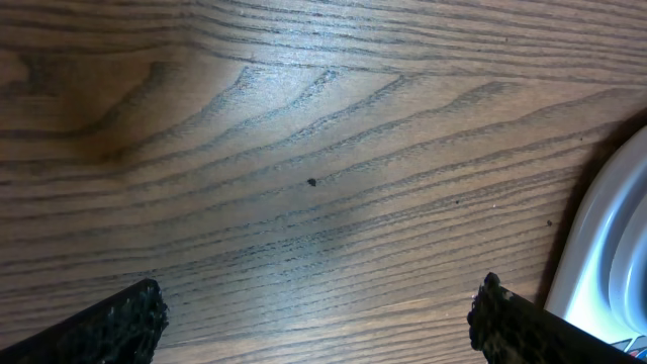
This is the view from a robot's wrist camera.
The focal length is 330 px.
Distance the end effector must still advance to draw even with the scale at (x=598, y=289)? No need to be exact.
Looks like 8 centimeters.
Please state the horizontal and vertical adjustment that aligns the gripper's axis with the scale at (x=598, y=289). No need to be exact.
It's 16 centimeters to the right and 7 centimeters down.
